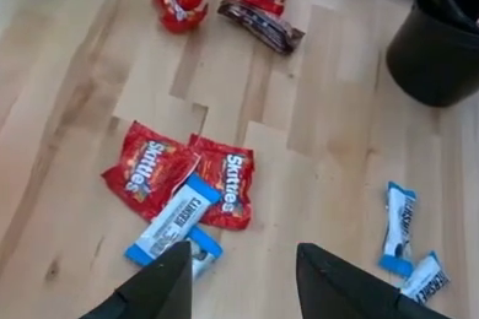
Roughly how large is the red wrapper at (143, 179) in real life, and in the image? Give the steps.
Real span ~ 7.3 cm
Opposite edges: (128, 206), (167, 139)
Apparent span = sqrt((167 - 128)**2 + (206 - 139)**2) = 78 px
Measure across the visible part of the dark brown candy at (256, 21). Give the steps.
Real span ~ 9.7 cm
Opposite edges: (222, 0), (296, 46)
Apparent span = sqrt((296 - 222)**2 + (46 - 0)**2) = 87 px
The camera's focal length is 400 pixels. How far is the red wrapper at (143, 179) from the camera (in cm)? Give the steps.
Distance from the camera = focal length * real span / apparent span = 400 * 7.3 / 78 = 37.4 cm
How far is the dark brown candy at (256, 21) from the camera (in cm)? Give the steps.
Distance from the camera = focal length * real span / apparent span = 400 * 9.7 / 87 = 44.6 cm
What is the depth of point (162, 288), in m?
0.076
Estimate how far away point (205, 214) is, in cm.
36.0
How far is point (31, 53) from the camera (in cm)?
39.3
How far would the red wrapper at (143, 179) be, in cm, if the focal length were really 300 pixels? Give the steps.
Distance from the camera = focal length * real span / apparent span = 300 * 7.3 / 78 = 28.1 cm
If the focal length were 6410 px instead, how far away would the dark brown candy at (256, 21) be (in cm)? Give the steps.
Distance from the camera = focal length * real span / apparent span = 6410 * 9.7 / 87 = 714.7 cm
